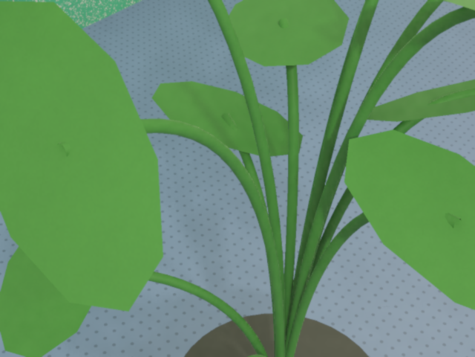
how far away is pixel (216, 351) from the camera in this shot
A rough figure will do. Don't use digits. thirty-eight centimetres
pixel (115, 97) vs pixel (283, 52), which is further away pixel (283, 52)
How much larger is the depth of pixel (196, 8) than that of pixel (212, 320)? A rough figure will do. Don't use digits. thirty-five centimetres
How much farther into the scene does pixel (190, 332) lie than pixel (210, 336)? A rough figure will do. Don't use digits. twelve centimetres
